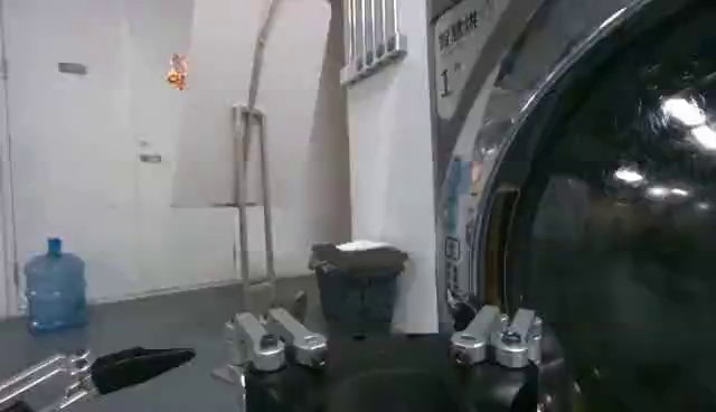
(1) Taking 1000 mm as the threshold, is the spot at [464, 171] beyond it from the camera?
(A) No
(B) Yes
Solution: (A) No
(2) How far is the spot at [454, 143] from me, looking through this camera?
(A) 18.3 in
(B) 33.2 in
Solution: (A) 18.3 in
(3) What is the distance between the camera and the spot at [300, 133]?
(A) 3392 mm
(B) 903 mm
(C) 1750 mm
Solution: (C) 1750 mm
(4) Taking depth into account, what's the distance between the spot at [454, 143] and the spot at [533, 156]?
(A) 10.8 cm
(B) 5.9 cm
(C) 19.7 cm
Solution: (A) 10.8 cm
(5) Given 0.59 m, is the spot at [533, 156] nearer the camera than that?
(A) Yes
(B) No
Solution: (A) Yes
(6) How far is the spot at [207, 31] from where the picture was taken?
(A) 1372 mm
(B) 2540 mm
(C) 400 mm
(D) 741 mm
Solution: (A) 1372 mm
